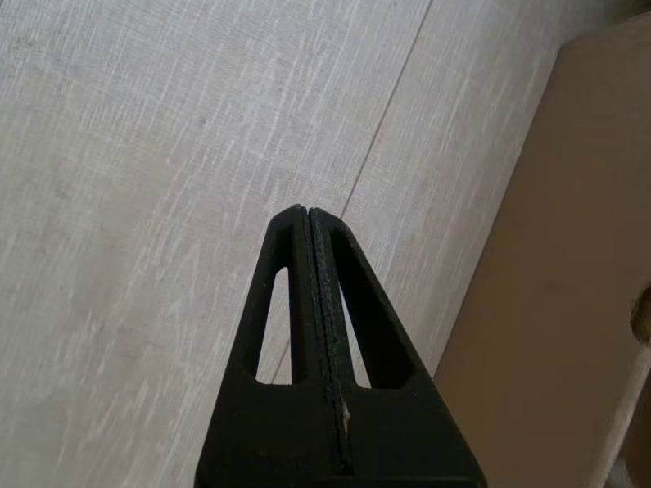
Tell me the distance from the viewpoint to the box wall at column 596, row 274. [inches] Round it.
11 in
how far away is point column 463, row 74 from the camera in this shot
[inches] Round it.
13 in
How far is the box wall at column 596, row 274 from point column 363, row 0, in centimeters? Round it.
19 cm
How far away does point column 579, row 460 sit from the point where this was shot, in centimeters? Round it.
26 cm
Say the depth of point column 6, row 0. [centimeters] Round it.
23 cm
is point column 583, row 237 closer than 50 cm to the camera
yes
